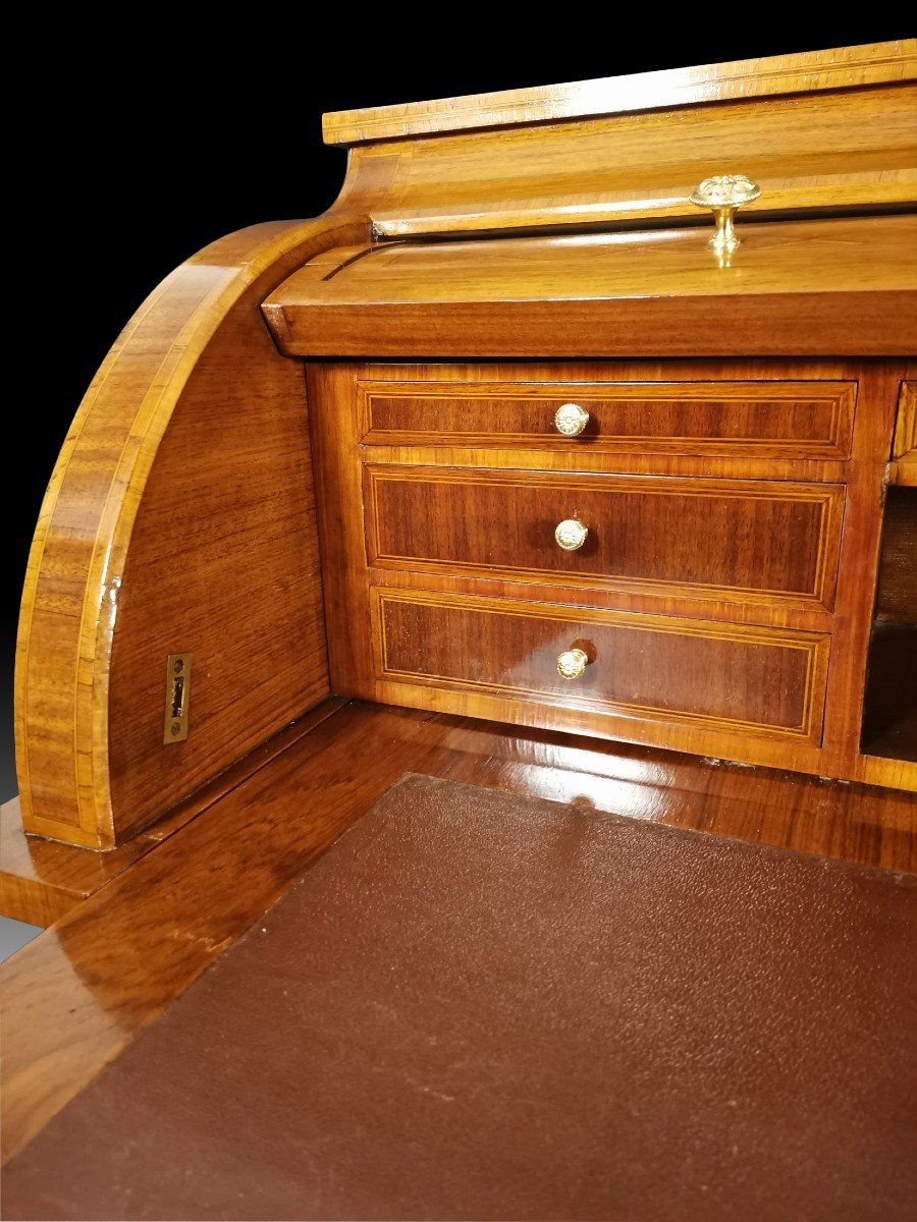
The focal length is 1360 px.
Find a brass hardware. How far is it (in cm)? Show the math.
Position in the image: (176, 698)
Edges: (173, 741), (178, 654)
Size in the image = √((178 - 173)² + (741 - 654)²) = 87 px
True size ≈ 4.0 cm
Distance from the camera = focal length · true size / size in the image = 1360 · 4.0 / 87 = 62.5 cm
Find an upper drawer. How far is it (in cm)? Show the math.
Position in the image: (619, 417)
Edges: (363, 413), (851, 421)
Size in the image = √((851 - 363)² + (421 - 413)²) = 488 px
True size ≈ 22.6 cm
Distance from the camera = focal length · true size / size in the image = 1360 · 22.6 / 488 = 63.0 cm
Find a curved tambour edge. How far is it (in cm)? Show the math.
Position in the image: (172, 551)
Edges: (99, 844), (265, 224)
Size in the image = √((265 - 99)² + (844 - 224)²) = 642 px
True size ≈ 29.1 cm
Distance from the camera = focal length · true size / size in the image = 1360 · 29.1 / 642 = 61.6 cm
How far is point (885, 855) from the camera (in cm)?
58.0
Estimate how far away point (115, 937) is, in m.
0.542
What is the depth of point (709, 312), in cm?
57.6
